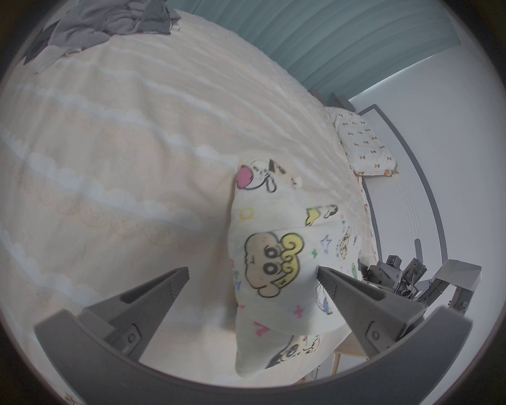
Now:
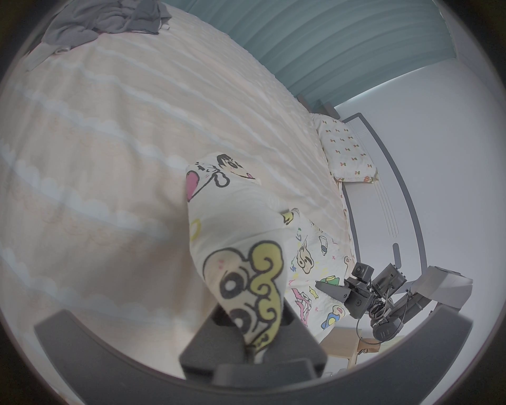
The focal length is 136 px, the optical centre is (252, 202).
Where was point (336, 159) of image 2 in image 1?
[355, 153]
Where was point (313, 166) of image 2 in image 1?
[334, 159]
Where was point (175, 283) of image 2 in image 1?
[208, 278]
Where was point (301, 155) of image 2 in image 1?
[322, 149]
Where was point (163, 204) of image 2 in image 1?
[194, 193]
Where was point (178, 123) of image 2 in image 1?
[203, 114]
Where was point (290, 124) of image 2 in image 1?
[308, 118]
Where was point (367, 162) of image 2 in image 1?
[386, 154]
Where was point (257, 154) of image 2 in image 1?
[282, 145]
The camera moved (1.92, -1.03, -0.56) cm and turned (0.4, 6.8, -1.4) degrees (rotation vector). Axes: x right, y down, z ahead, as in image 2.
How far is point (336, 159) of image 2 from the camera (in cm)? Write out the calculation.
Same point in image 1: (355, 153)
Lens distortion: too large to triangulate
Depth ≈ 75.4 cm
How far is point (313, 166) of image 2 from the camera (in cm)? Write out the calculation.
Same point in image 1: (334, 159)
Lens distortion: too large to triangulate
Depth ≈ 51.7 cm
